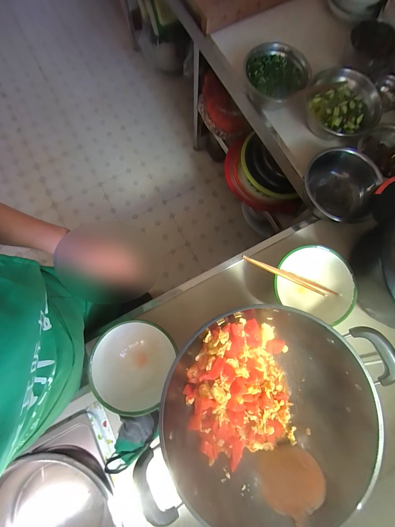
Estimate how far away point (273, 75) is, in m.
0.636
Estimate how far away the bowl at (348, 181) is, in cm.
58.2
